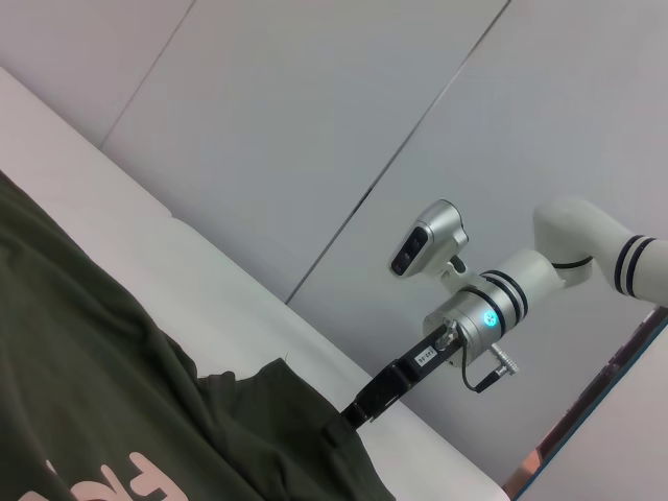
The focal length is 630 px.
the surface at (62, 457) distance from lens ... 13 in
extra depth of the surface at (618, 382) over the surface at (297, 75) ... 56 in
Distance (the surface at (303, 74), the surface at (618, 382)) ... 76 in
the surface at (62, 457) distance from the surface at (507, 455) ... 25 in
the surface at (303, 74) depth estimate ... 35 in
